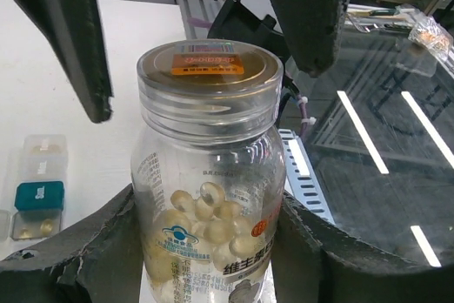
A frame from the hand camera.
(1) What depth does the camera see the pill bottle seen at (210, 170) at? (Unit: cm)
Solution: The camera is 9.2 centimeters from the pill bottle seen at (210, 170).
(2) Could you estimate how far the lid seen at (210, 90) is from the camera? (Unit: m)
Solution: Looks like 0.079 meters.
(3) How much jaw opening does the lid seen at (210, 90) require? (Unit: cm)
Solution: Close to 3.6 centimeters.
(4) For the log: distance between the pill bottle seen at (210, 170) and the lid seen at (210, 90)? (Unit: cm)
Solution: It comes to 2.3 centimeters.
